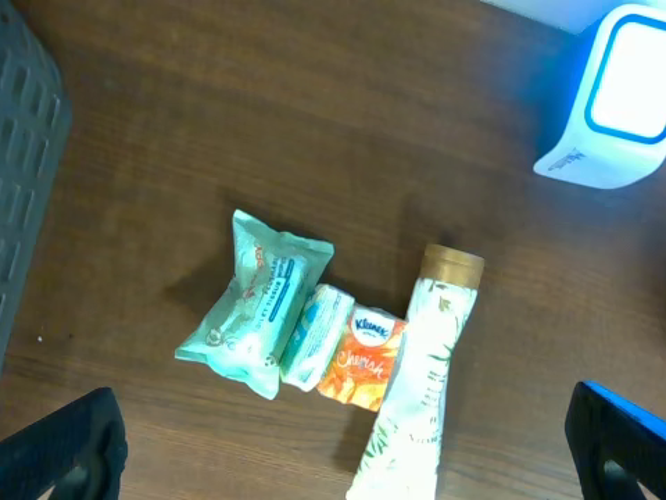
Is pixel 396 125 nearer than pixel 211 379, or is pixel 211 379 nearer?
pixel 211 379

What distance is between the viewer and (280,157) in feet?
1.246

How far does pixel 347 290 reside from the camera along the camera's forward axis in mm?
378

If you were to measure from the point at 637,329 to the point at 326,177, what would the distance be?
1.042 ft

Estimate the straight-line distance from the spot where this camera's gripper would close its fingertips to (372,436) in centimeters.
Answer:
27.9

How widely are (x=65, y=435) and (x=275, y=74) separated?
1.166ft

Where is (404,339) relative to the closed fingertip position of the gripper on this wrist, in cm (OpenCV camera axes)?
(5.3, 3.6, 25.4)

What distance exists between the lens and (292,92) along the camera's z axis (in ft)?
1.262

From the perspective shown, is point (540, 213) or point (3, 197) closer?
point (3, 197)

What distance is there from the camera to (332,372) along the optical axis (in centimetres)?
34.3

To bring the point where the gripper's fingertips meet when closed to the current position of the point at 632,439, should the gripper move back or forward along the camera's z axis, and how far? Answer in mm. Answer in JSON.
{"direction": "back", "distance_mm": 22}

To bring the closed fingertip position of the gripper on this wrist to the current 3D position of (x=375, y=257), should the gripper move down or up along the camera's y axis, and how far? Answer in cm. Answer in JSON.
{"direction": "up", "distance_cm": 2.7}

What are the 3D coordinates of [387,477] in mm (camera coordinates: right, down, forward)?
(42, 173, 341)

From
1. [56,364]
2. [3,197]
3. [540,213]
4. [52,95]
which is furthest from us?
[540,213]

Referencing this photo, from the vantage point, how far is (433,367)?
1.110 ft

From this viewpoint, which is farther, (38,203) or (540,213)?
(540,213)

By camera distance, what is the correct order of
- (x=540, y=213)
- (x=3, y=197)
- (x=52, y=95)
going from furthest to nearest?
(x=540, y=213)
(x=52, y=95)
(x=3, y=197)

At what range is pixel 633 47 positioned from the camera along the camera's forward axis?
0.327 meters

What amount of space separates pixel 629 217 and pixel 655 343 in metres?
0.120

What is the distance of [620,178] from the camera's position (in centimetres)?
37.6

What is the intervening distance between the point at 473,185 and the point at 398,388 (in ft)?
0.612

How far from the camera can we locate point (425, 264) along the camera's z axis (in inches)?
13.93

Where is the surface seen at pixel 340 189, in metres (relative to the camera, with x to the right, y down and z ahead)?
(0.007, -0.051, 0.383)

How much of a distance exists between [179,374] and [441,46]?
0.359 meters

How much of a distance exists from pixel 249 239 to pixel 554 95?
302 millimetres

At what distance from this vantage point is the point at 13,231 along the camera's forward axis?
0.307 metres

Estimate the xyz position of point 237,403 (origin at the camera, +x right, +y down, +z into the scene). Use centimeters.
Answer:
(-7.6, 12.3, 36.3)
